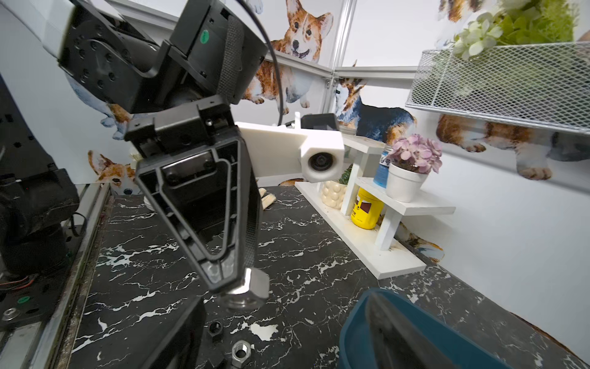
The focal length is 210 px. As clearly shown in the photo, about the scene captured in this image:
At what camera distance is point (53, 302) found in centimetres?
28.0

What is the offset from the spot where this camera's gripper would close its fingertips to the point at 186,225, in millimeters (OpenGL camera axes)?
(-56, 30, -20)

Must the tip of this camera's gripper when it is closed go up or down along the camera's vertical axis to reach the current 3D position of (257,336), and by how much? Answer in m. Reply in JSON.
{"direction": "down", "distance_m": 0.148}

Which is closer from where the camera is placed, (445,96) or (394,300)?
(394,300)

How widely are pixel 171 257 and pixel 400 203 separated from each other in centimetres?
44.9

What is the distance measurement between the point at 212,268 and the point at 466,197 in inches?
24.46

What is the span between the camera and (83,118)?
0.510 m

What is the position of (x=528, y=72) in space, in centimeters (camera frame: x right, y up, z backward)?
(37.8, 16.6, -32.2)

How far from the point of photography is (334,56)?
795 millimetres

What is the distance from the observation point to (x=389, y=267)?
0.460m

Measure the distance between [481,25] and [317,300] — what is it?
50.4 centimetres

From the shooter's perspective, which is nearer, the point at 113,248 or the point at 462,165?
the point at 113,248

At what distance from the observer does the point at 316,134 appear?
17.3 centimetres

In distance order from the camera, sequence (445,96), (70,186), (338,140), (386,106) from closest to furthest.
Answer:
(338,140) → (70,186) → (445,96) → (386,106)

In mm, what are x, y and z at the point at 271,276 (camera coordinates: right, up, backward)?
(-28, -160, -397)

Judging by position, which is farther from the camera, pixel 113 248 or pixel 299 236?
pixel 299 236

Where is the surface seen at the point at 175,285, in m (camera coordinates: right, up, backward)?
(-0.184, -0.152, -0.343)

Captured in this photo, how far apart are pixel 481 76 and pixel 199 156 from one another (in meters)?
0.498

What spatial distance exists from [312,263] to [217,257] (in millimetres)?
374

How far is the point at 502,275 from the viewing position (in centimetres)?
45.4

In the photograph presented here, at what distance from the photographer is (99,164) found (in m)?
0.560

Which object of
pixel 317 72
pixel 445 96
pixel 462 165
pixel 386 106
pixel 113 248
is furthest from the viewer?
pixel 317 72

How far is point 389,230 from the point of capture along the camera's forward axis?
19.42 inches

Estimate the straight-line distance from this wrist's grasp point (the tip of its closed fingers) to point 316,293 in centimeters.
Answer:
31.7

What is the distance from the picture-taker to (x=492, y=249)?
1.532 feet

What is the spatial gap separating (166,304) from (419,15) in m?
0.852

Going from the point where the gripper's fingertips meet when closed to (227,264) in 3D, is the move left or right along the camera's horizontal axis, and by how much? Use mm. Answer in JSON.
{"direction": "left", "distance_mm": 31}
